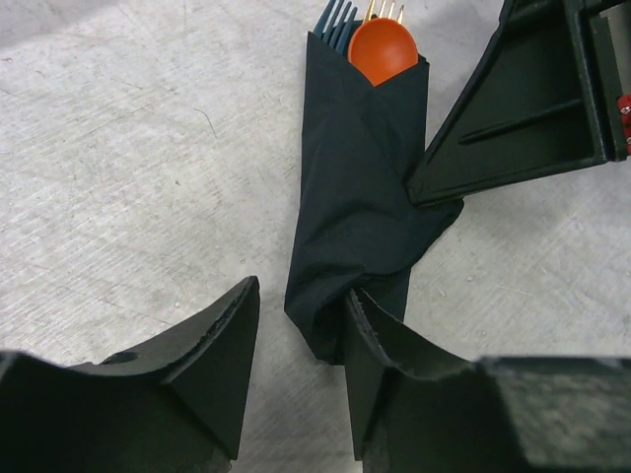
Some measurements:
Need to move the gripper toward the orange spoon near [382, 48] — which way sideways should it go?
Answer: Right.
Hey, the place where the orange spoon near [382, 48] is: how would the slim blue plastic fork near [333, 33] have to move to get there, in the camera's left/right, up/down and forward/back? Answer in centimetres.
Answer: Right by 2.7 centimeters, down by 1.2 centimeters, back by 0.7 centimeters.
